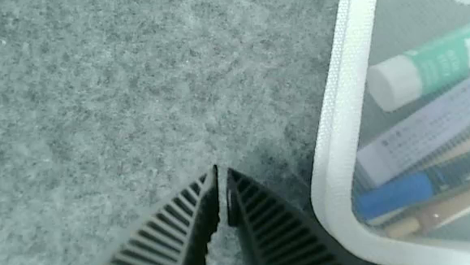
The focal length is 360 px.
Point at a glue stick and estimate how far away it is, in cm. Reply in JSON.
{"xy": [442, 59], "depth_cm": 15.6}
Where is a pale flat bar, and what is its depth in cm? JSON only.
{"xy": [426, 136], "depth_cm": 15.3}
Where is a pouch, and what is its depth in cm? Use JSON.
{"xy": [334, 117], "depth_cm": 14.7}
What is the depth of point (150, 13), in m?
0.177
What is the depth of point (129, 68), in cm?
17.1
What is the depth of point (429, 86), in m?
0.155
